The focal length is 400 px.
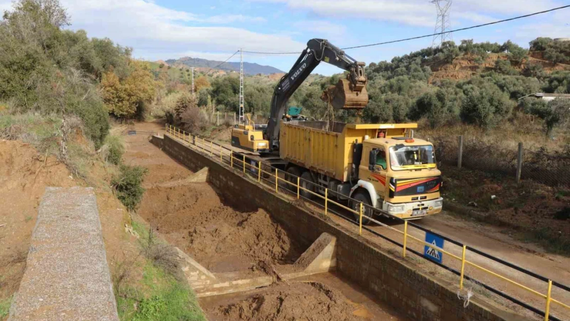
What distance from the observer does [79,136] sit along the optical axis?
1403cm

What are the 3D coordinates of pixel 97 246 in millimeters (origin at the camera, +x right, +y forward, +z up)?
(-2862, 6156, -1311)

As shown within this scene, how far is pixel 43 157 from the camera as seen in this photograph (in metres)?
10.1

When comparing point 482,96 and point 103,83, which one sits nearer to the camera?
point 482,96

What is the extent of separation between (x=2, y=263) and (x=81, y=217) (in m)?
1.35

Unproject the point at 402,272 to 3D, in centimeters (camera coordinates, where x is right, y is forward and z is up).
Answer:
(234, 803, -223)

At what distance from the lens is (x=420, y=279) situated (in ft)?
24.9

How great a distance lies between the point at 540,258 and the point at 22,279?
395 inches

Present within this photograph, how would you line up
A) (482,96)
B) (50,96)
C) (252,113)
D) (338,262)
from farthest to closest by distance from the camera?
1. (252,113)
2. (482,96)
3. (50,96)
4. (338,262)

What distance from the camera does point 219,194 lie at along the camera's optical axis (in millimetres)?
18156

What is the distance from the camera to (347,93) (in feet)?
39.2

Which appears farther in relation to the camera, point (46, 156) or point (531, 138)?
point (531, 138)

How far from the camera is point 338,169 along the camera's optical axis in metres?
11.9

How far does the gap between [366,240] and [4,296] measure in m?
6.87

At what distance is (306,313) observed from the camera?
7906 millimetres

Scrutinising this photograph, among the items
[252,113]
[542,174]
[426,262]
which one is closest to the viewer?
[426,262]

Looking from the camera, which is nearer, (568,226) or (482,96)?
(568,226)

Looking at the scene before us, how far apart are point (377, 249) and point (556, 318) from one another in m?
3.66

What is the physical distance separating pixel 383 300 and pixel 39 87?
15.4m

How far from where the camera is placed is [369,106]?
25000 mm

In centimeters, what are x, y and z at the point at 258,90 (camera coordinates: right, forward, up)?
(-294, 4384, 766)

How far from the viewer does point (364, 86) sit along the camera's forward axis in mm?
12258

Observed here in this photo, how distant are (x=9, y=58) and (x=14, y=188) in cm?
979
